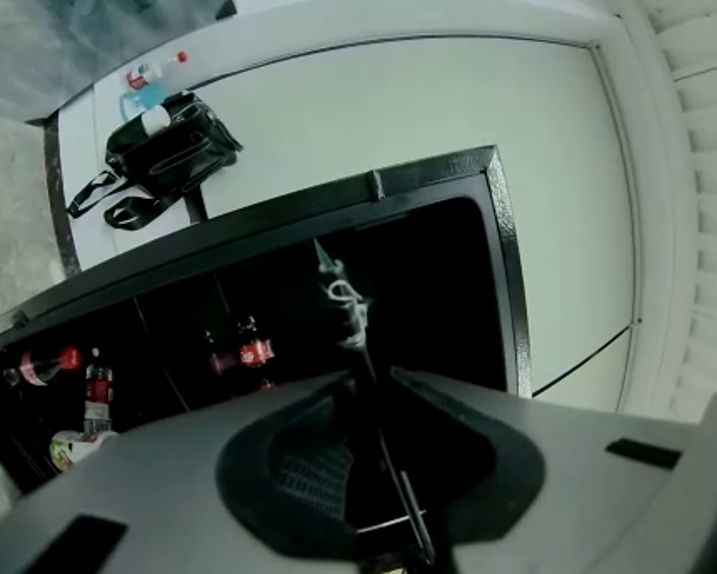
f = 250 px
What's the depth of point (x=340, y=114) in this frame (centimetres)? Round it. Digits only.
73
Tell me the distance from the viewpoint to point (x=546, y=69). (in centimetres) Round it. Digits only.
74
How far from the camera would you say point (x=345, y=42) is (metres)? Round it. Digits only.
0.67
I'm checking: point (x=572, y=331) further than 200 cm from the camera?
nope
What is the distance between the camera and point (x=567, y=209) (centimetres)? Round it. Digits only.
91
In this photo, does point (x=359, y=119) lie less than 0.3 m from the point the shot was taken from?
nope
